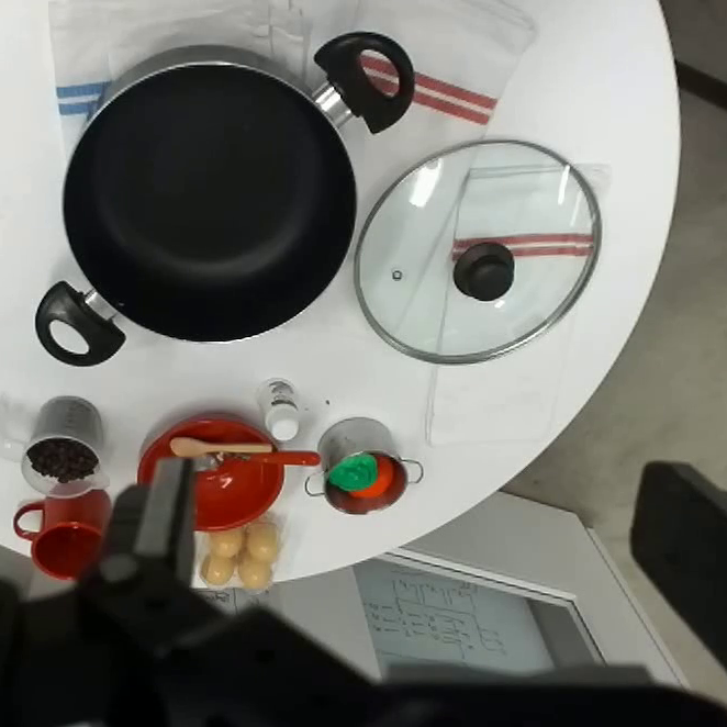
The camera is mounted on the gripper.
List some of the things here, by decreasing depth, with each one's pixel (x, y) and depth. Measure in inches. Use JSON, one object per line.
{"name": "whiteboard", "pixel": [414, 616], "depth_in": 68.5}
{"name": "brown egg", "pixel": [254, 573], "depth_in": 40.3}
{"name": "brown egg", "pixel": [216, 570], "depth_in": 40.0}
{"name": "brown egg", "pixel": [261, 543], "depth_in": 39.8}
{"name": "brown egg", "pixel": [228, 544], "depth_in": 39.6}
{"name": "red plate", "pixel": [233, 494], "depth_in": 38.2}
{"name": "white striped towel", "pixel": [511, 398], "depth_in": 37.1}
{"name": "red mug", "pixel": [69, 537], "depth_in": 36.9}
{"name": "small metal pot", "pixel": [348, 437], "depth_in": 36.5}
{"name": "white salt shaker", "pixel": [277, 399], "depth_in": 34.8}
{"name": "glass pot lid", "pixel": [480, 247], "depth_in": 31.8}
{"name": "black cooking pot", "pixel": [209, 196], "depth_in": 30.1}
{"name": "white striped towel", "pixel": [463, 54], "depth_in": 27.9}

